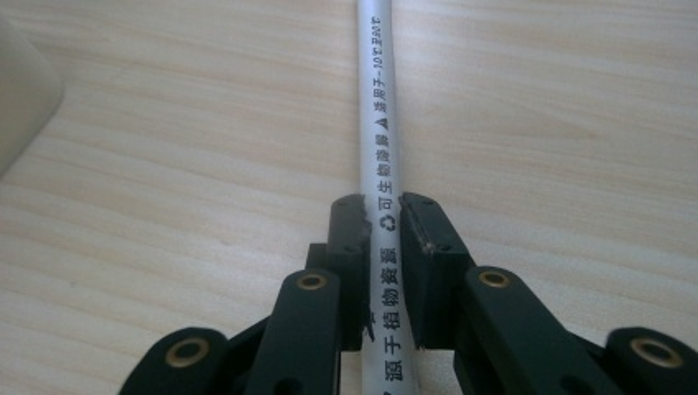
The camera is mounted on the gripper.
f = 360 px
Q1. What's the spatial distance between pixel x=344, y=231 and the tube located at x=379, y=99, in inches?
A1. 2.4 inches.

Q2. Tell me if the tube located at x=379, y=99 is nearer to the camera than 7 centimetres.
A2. Nope.

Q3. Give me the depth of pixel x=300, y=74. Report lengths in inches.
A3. 6.2 inches.

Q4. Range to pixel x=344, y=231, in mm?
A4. 83 millimetres.

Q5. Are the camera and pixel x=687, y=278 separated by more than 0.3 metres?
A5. Nope.

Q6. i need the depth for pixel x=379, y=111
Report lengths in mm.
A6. 120 millimetres.

